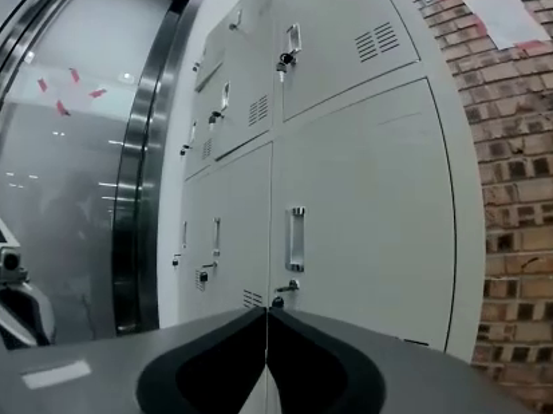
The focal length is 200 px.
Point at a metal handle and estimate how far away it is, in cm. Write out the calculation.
Location: (293, 263)
Edge pixels: (295, 208), (295, 271)
Apparent size = 271 − 208 = 63 px
True size ≈ 10.7 cm
Depth = focal length × true size / apparent size = 200 × 10.7 / 63 = 34.0 cm
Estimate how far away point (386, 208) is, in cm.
23.0
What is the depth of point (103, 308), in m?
0.731
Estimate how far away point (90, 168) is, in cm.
75.0
